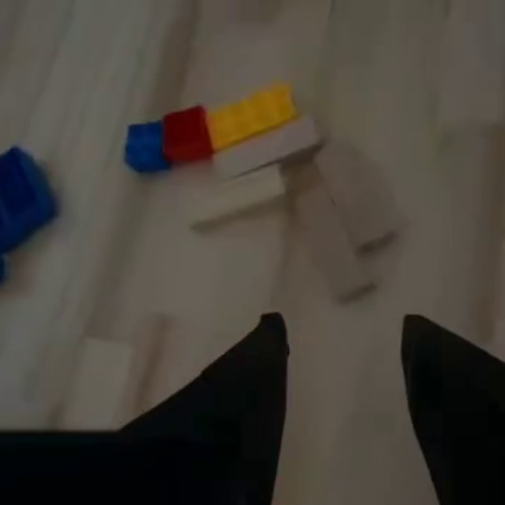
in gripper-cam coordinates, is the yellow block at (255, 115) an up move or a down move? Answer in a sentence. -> To face the yellow block at (255, 115) head-on, the arm should shift in its camera frame up.
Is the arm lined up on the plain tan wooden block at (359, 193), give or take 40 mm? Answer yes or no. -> Yes
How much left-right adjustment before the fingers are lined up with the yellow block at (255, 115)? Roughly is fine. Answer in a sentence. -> The left-right offset of the yellow block at (255, 115) with respect to the end effector is 48 mm left.
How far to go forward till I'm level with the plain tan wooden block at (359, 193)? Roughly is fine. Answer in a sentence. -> The gripper's remaining advance to be level with the plain tan wooden block at (359, 193) is 199 mm.
